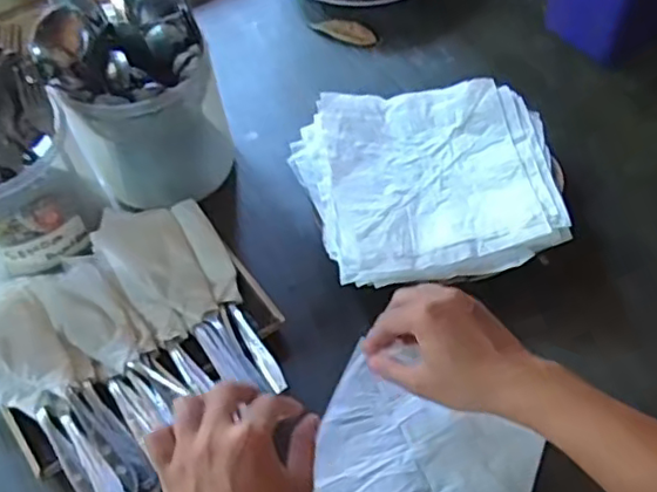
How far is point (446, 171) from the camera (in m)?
0.628
